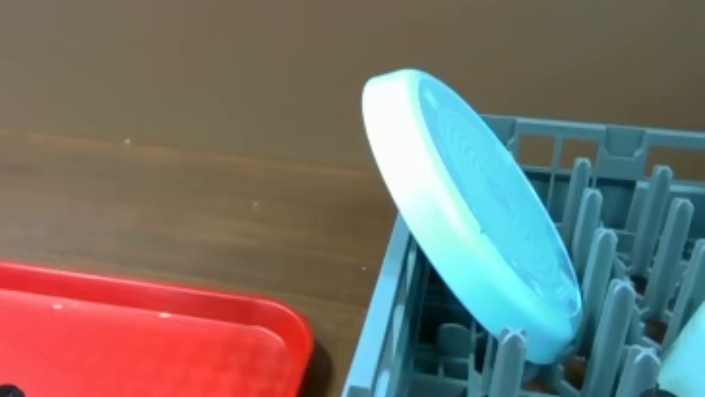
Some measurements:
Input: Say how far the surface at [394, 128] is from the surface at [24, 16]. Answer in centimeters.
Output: 56.1 centimeters.
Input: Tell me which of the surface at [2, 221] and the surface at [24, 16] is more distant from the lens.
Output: The surface at [24, 16].
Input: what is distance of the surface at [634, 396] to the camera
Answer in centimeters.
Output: 26.3 centimeters.
